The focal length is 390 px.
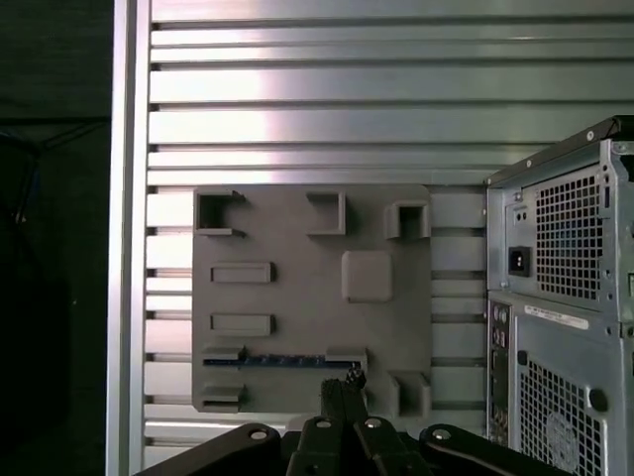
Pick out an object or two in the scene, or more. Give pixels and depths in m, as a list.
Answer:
- grey slotted fixture [297,298]: 0.357 m

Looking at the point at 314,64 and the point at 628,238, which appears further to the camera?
the point at 314,64

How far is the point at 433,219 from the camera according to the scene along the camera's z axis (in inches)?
14.21

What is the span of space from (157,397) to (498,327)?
315mm

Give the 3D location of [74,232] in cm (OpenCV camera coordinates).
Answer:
(-73.0, -3.3, 118.1)

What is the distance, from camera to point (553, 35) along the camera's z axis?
0.36 meters

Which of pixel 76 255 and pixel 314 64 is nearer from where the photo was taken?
pixel 314 64

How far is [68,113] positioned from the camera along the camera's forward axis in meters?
1.22

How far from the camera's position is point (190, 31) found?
377 millimetres

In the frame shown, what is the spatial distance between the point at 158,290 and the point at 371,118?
257 mm

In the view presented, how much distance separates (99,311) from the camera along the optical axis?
116.7cm

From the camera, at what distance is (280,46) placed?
1.220 feet

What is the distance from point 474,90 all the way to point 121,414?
0.45 meters

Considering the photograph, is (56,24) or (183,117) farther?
(56,24)

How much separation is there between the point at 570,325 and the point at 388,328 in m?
0.15

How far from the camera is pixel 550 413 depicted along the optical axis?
0.25m

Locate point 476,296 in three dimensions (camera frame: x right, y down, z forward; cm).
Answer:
(14.8, 4.8, 35.9)

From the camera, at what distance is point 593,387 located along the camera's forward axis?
20.6 cm
